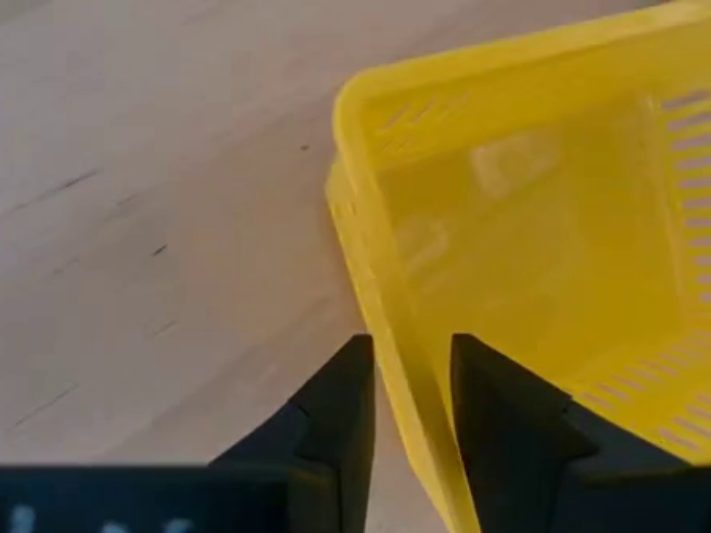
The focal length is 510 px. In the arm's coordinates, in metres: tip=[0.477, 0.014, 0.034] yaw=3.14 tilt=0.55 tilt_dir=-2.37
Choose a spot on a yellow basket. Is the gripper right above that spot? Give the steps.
Yellow basket: pixel (598, 176)
Going straight down, the gripper lands at: (403, 367)
Offset right in the image ≈ 0.092 m
Offset up in the image ≈ 0.055 m
Image right, in the arm's axes = (cos(yaw), sin(yaw)) = (cos(3.14), sin(3.14)) = (-1.000, 0.002)
Image up, in the arm's axes = (-sin(yaw), cos(yaw)) = (-0.002, -1.000)
Move = offset right × image right + offset up × image up = 0.092 × (-1.000, 0.002) + 0.055 × (-0.002, -1.000) = (-0.092, -0.055) m
New position = tip + move = (0.477, 0.014) + (-0.092, -0.055) = (0.385, -0.041) m
Length of the move = √((-0.092)² + (-0.055)²) = 0.107 m
Lined up (within 0.02 m)? 0.107 ≥ 0.02, so no
